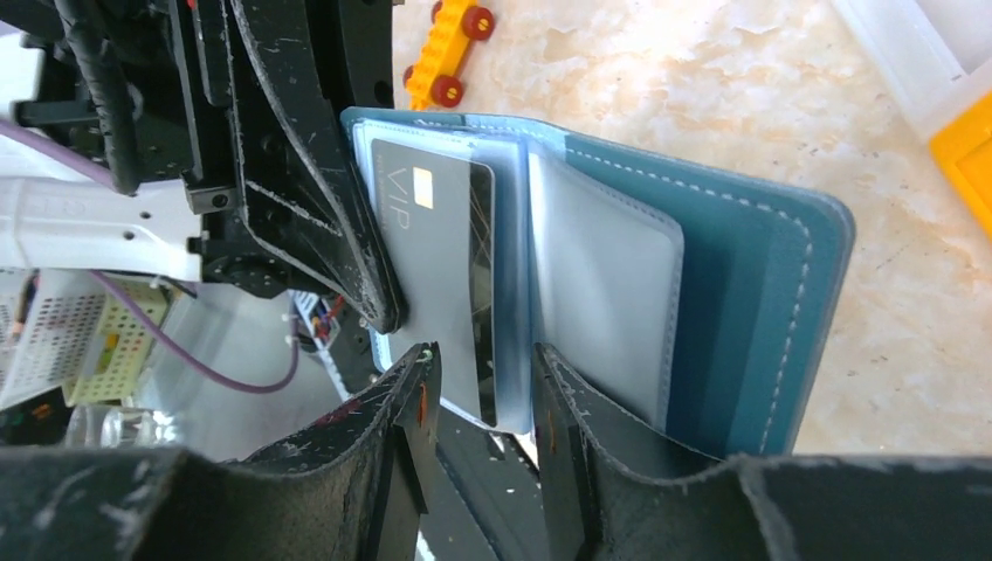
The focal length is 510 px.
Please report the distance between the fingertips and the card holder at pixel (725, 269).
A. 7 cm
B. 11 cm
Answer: A
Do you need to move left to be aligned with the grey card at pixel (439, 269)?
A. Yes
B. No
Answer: A
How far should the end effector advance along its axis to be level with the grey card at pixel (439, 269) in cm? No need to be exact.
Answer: 2 cm
